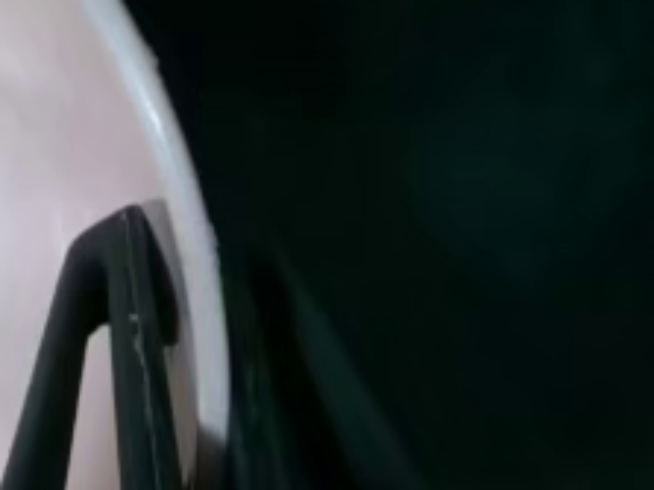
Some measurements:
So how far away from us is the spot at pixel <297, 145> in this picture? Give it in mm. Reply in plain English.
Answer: 156 millimeters from the camera.
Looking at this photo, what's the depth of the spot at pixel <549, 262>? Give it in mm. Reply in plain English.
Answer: It's roughly 171 millimeters from the lens.
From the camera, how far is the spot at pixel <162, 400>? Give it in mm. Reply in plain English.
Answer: It's roughly 88 millimeters from the lens.
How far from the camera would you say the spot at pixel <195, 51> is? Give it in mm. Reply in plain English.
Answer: The spot at pixel <195, 51> sits about 149 millimeters away.
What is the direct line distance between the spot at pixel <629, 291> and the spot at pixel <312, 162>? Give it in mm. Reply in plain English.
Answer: I'd say 59 millimeters.
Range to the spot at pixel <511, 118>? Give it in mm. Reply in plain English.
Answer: About 162 millimeters from the camera.
